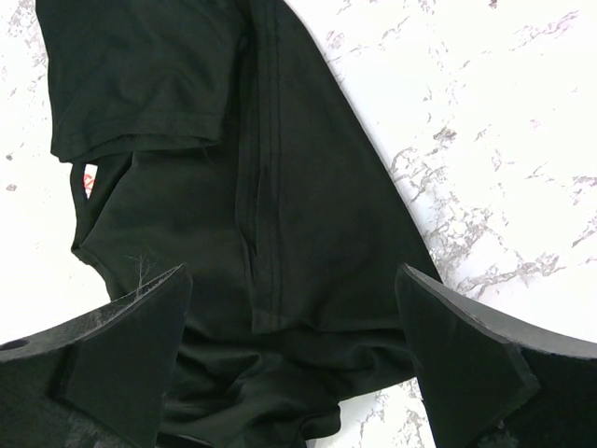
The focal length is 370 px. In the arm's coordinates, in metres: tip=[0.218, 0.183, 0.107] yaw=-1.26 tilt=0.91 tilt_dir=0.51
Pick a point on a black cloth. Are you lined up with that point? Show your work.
Black cloth: pixel (241, 172)
Going straight down, the gripper lands at: (326, 260)
Gap right in the picture ~ -0.058 m
Gap up in the picture ~ 0.059 m
Picture right, in the arm's axes = (cos(yaw), sin(yaw)) = (cos(-1.26), sin(-1.26)) = (0.306, -0.952)
Picture up, in the arm's axes = (-sin(yaw), cos(yaw)) = (0.952, 0.306)
Move = gap right * picture right + gap up * picture up = -0.058 * (0.306, -0.952) + 0.059 * (0.952, 0.306) = (0.038, 0.073) m
New position = tip + move = (0.218, 0.183) + (0.038, 0.073) = (0.256, 0.256) m
Length of the move = sqrt(0.038**2 + 0.073**2) = 0.082 m
Lined up (within 0.02 m)? 0.082 >= 0.02, so no
